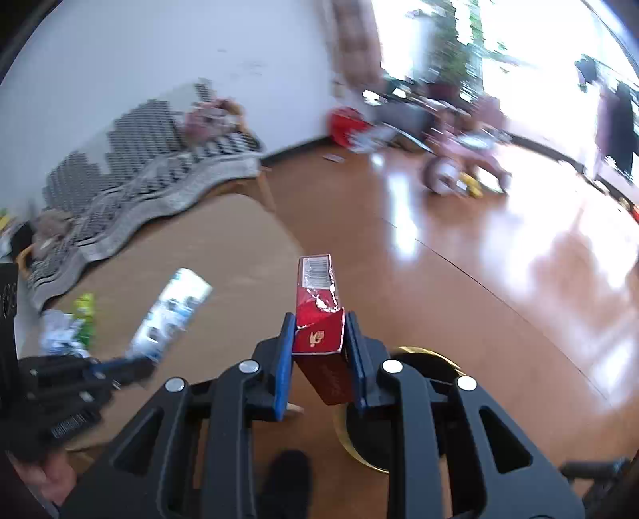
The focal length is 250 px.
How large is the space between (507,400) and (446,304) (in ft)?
1.32

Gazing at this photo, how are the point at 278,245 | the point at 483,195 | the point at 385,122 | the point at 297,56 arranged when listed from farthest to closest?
1. the point at 385,122
2. the point at 297,56
3. the point at 483,195
4. the point at 278,245

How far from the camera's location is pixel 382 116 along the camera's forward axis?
2127 mm

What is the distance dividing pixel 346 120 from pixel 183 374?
85.30 inches

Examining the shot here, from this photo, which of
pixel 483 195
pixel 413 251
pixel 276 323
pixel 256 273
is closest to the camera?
pixel 276 323

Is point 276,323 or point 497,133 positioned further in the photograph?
point 497,133

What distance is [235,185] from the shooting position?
1.14 meters

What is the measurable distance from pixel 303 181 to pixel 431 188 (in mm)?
835

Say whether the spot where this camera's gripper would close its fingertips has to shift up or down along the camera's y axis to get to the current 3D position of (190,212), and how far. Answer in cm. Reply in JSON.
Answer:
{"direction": "up", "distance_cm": 16.9}

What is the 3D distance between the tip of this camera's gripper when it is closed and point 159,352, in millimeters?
139

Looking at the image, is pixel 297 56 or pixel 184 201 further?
pixel 297 56

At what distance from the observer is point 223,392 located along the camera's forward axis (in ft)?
0.21

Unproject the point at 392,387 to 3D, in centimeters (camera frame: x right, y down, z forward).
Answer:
(2.3, 4.1, 7.1)

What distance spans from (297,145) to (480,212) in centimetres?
157.3

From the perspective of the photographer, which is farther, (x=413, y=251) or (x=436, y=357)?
(x=413, y=251)

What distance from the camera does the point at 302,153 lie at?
6.697 ft

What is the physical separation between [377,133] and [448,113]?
122.2cm

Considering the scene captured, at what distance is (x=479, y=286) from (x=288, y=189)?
125.2 centimetres

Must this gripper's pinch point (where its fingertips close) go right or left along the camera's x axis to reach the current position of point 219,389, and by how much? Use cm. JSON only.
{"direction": "left", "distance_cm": 3.3}

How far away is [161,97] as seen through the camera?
107.5 centimetres

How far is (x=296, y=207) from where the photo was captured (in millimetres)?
1366

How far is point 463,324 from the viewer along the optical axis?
0.69 metres

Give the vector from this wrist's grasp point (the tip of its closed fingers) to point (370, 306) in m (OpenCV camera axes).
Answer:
(0.168, 0.114, 0.686)

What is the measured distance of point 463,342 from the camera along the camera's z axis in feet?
2.12

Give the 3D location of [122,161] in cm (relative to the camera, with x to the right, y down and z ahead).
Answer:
(-126.8, -63.9, 108.2)

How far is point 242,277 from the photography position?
0.37 meters

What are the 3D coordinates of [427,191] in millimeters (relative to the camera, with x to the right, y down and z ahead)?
(620, -408, 1284)
